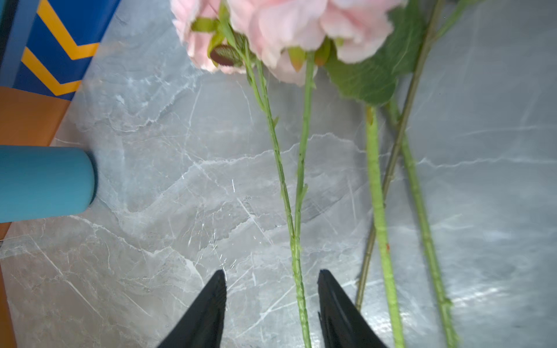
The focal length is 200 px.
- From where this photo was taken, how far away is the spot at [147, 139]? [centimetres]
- about 24.7 centimeters
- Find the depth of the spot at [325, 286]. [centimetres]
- about 8.1 centimeters
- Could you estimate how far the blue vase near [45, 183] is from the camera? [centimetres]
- about 25.3 centimeters
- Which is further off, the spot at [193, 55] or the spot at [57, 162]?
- the spot at [57, 162]
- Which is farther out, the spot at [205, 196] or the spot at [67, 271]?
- the spot at [67, 271]
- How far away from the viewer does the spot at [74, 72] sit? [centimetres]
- about 34.6 centimeters
